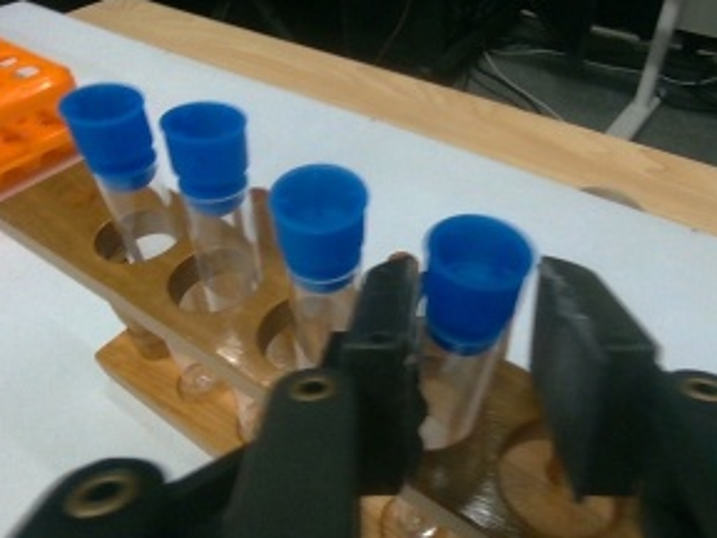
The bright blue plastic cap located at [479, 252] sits 7 cm from the camera.
